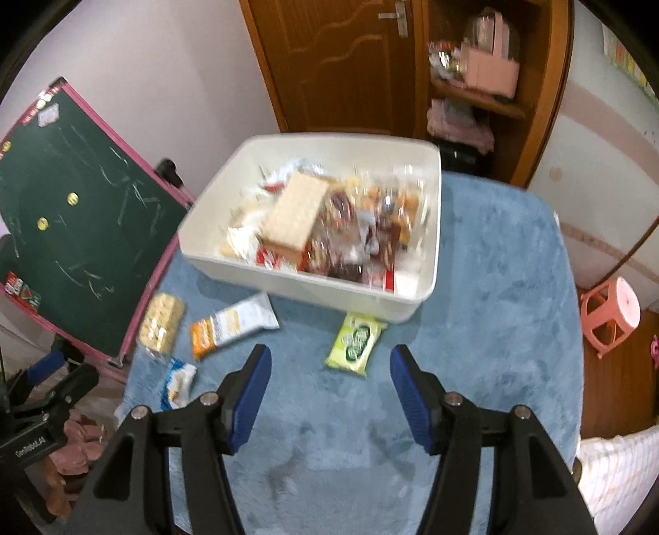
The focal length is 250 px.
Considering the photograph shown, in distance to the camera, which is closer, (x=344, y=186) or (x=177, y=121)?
(x=344, y=186)

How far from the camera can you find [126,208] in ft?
1.568

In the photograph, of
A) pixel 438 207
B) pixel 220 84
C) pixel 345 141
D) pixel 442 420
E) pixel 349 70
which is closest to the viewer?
pixel 442 420

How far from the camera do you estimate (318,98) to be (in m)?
1.191

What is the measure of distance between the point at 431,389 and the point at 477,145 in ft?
3.549

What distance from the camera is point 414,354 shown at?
0.862ft

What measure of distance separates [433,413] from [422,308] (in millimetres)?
230

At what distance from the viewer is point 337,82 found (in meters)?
1.065

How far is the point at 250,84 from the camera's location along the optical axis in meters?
1.024

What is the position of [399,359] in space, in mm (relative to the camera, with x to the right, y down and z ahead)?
(30, 34, 104)

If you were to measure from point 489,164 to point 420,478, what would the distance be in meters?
1.120

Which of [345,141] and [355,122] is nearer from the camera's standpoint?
[345,141]

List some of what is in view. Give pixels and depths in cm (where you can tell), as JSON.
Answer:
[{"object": "small blue-and-white packet", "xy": [179, 383], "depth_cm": 26.2}, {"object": "white bin", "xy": [297, 284], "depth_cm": 25.3}, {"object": "pink stool", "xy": [610, 317]}, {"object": "blue cloth-covered table", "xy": [494, 309], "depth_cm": 26.8}, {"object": "orange-and-white packet", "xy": [231, 327], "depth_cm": 29.0}, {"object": "clear cracker pack", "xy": [162, 323]}]

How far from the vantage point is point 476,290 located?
0.284 m

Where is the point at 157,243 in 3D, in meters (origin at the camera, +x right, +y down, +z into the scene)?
(-0.475, -0.109, 0.573)

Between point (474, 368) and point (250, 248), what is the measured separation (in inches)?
12.42

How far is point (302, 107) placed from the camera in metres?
1.269

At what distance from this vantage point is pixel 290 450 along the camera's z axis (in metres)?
0.231
